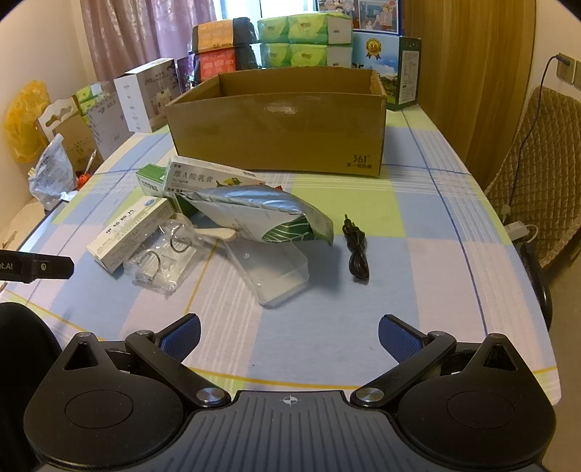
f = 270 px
What's the spatial distance between the open cardboard box seen at 279,134 and pixel 235,212 in cm? 18 cm
Identify the one closer to the camera: the open cardboard box seen at 279,134 or pixel 157,361. pixel 157,361
Say which is nearer to the lens: pixel 320,177 or pixel 471,295. pixel 471,295
Find the distance between pixel 82,231 and the camera. I need it in cm. 36 cm
How far apart, point to point, are pixel 82,231 and pixel 390,339 in cm? 48 cm
Tell me the distance from the camera to pixel 417,145. I need it in cm. 46 cm
Distance of pixel 390,339 from the lens in cm? 11 cm
what is distance between pixel 471,295 and pixel 157,361
I need it in cm. 29 cm
